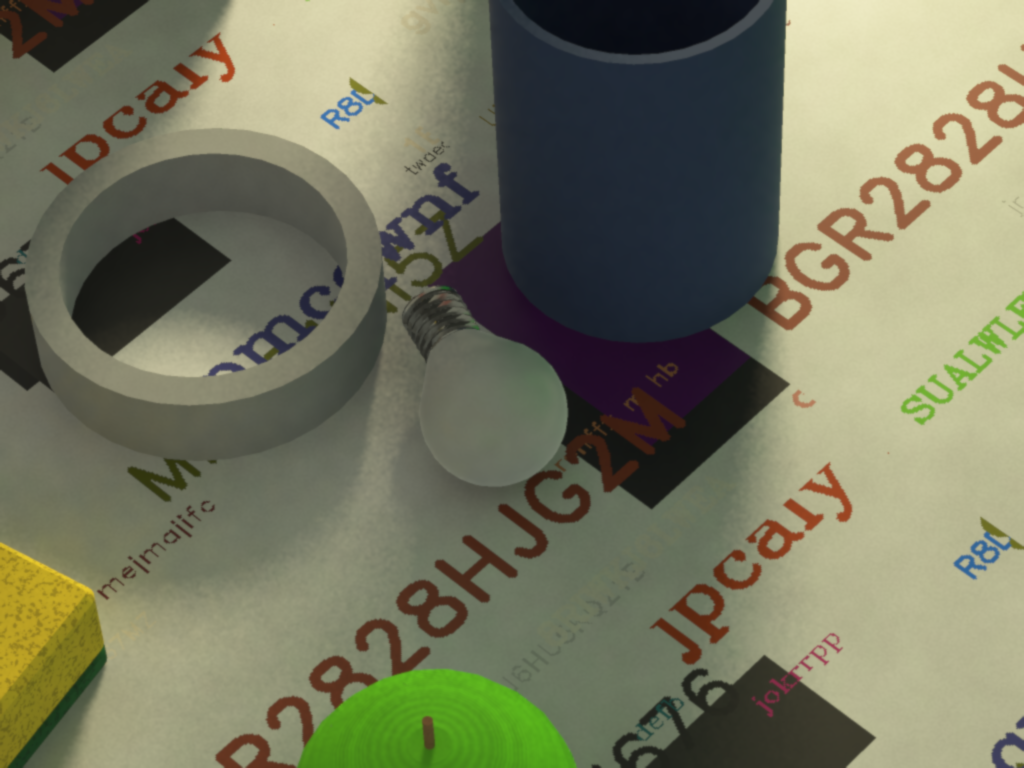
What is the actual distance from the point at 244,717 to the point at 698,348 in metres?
0.16

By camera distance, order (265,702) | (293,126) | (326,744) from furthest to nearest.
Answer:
(293,126)
(265,702)
(326,744)

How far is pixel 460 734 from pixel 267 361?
0.505 ft

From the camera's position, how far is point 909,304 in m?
1.02

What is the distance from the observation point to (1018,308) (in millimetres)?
1017

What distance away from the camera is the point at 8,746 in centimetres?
92.6

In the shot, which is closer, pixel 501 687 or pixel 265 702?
pixel 501 687

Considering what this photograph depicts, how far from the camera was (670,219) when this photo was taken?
0.97m

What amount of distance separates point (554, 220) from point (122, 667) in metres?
0.16

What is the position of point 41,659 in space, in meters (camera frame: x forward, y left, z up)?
(0.924, 0.114, -0.067)

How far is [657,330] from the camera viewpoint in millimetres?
1010

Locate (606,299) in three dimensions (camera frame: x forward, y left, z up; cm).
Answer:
(100.1, -2.5, 2.2)

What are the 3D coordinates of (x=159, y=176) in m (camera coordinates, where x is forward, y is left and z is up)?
(1.031, 0.095, 0.056)

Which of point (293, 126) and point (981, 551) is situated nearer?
point (981, 551)

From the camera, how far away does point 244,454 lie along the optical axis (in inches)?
39.18

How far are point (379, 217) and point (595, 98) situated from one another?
12.1 cm

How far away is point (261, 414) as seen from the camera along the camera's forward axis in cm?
98.4

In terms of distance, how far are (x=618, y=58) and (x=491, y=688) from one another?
0.523 feet

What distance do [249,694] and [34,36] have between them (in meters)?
0.23

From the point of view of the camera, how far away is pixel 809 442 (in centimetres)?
99.2

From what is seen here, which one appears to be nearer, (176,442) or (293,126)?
(176,442)

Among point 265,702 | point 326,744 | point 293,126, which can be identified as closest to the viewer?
point 326,744

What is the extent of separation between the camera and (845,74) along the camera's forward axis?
42.11 inches
